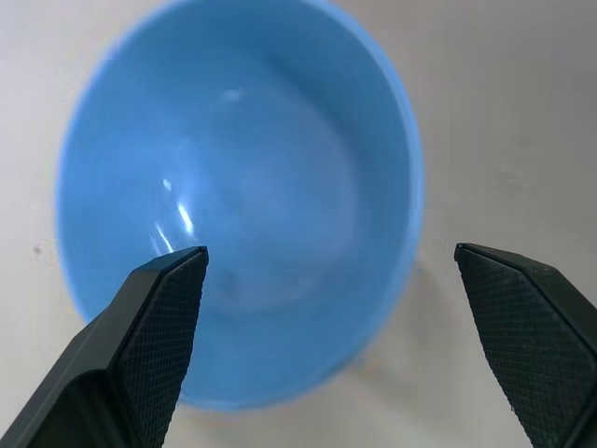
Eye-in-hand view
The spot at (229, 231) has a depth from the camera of 166 millimeters.
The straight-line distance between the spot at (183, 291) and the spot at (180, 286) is 3 millimeters.
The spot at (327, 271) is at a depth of 145 millimeters.
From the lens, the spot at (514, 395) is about 76 millimeters away.
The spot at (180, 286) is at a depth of 83 millimeters.
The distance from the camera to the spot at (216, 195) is 169 millimeters.
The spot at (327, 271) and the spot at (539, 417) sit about 85 millimeters from each other.
